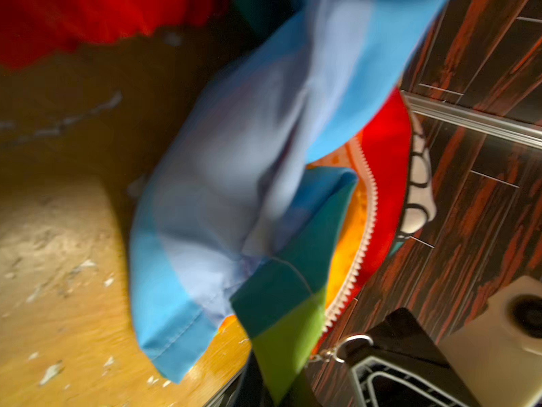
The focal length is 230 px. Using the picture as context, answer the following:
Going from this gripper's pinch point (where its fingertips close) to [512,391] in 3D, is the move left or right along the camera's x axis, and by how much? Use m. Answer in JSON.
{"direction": "right", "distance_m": 0.141}

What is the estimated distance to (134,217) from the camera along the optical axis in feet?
0.302

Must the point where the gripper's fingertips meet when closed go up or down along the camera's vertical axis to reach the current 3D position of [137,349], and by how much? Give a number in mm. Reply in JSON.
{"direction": "down", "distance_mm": 26}

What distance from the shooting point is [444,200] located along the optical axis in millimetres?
646

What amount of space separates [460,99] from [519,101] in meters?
0.119

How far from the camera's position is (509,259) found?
573mm

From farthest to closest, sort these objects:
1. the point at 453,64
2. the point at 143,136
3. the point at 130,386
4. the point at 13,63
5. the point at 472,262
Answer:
the point at 472,262 > the point at 453,64 > the point at 130,386 > the point at 143,136 > the point at 13,63

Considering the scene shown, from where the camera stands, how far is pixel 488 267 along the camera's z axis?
58.4 cm

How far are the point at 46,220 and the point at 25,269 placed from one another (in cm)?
1.6

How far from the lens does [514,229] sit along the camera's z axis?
1.910ft

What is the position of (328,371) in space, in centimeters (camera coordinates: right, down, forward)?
(17.1, 46.9, 67.3)

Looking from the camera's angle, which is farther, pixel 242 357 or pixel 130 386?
pixel 242 357

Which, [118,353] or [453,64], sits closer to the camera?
[118,353]

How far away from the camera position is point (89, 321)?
9.7cm

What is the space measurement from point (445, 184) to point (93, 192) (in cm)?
80.5

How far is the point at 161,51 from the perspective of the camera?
78 mm

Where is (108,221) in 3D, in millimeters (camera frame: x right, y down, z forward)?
(-62, 7, 87)

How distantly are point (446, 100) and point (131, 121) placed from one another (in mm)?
839

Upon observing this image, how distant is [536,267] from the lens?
0.554 meters

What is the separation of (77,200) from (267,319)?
7.2cm

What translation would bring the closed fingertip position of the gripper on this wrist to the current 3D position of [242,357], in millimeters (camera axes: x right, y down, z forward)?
(-43, 167, 252)

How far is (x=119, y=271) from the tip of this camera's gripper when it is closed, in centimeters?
7.1

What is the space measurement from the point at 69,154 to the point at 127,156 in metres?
0.016

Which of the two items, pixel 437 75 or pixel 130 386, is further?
pixel 437 75

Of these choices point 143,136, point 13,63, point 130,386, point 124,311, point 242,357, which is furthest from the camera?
point 242,357

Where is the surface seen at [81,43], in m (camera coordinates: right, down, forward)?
(-0.050, -0.039, 0.061)

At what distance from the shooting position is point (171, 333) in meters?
0.128
